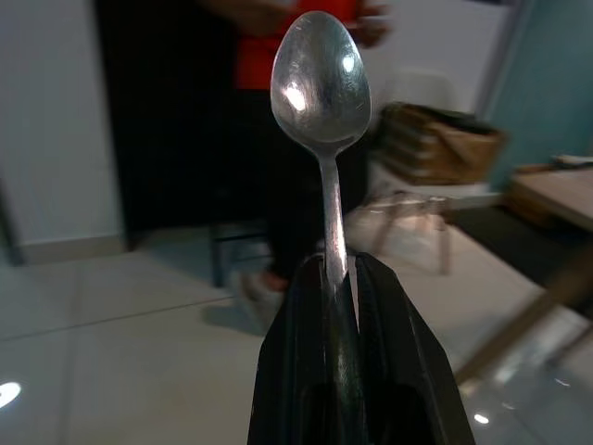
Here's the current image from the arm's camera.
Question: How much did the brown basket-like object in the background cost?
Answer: I can't tell its price from the picture.

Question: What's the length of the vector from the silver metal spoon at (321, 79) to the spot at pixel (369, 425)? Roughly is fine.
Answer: 11 cm

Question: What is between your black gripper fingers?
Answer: A metal spoon is between my black gripper fingers.

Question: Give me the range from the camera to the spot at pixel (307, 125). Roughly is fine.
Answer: 13 cm

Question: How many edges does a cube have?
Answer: Twelve edges.

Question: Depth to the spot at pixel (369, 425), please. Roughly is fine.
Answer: 7 cm

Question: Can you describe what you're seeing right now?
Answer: I see a metal spoon held upright in my black gripper, with a blurry room behind it where a person in dark trousers is near a brown basket-like object on a pale tiled floor.

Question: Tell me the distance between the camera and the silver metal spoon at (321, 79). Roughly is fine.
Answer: 13 cm

